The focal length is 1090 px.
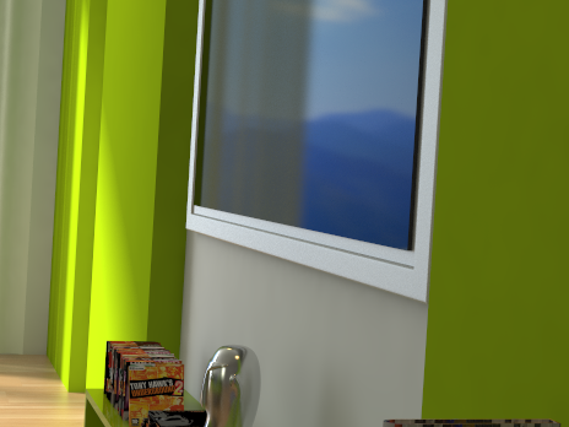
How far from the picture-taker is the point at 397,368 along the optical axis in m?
1.77

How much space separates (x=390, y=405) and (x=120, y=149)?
214 centimetres

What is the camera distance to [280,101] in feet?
7.57

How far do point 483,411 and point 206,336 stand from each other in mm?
1677

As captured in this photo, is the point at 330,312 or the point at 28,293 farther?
the point at 28,293

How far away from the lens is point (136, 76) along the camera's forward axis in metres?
3.51

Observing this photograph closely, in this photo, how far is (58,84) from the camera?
5.49 meters

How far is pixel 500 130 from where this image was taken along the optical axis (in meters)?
1.29

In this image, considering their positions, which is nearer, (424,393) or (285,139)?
(424,393)

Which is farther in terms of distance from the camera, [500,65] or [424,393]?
[424,393]

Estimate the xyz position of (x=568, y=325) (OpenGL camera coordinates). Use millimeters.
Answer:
(292, -116, -1148)

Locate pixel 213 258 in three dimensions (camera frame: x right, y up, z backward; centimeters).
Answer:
(-19, -12, -288)

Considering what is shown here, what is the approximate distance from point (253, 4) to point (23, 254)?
124 inches

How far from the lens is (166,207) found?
317 centimetres

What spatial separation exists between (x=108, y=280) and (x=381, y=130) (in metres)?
2.23

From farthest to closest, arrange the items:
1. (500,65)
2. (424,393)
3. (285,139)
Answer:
(285,139) > (424,393) > (500,65)

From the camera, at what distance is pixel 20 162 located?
5.33m

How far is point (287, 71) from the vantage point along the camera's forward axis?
2270 millimetres

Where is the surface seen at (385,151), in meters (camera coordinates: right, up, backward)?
(0.16, 0.10, -1.78)

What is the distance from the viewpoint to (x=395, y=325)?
1791 mm

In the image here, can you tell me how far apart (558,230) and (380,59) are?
2.33 ft

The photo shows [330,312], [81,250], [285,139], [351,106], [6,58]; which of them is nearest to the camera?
[351,106]

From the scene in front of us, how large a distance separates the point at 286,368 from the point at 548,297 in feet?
3.82
